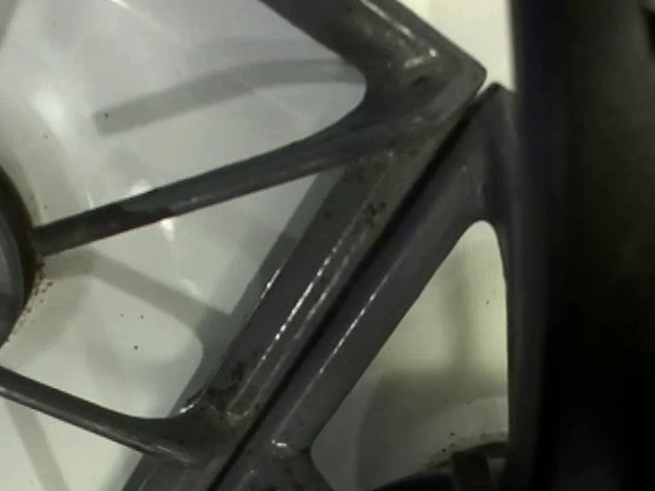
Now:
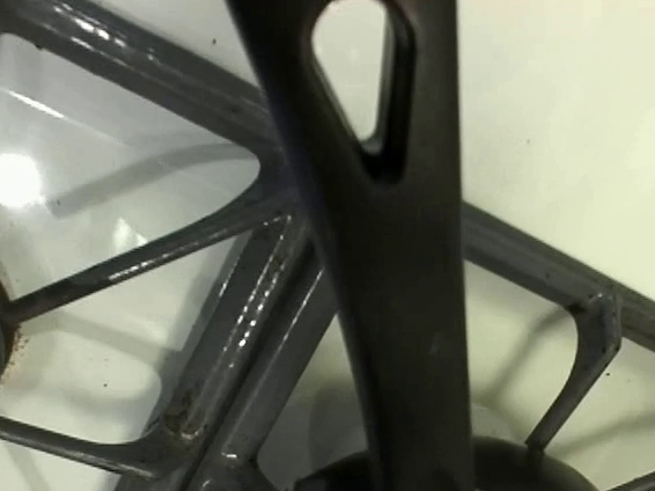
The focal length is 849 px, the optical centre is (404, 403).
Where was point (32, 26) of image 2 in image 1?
out of view
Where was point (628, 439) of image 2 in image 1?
out of view
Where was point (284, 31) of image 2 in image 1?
out of view
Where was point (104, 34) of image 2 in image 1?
out of view
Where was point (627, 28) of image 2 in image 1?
out of view
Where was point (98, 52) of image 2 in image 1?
out of view
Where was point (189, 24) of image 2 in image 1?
out of view
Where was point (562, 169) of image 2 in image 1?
out of view
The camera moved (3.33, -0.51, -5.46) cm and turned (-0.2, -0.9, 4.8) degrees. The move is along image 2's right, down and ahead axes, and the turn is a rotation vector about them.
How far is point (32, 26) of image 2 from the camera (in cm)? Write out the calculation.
Match in image 1: out of view, so can't triangulate
Estimated depth ≈ 23.6 cm
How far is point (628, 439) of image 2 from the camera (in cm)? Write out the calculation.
Match in image 1: out of view, so can't triangulate
Estimated depth ≈ 39.8 cm
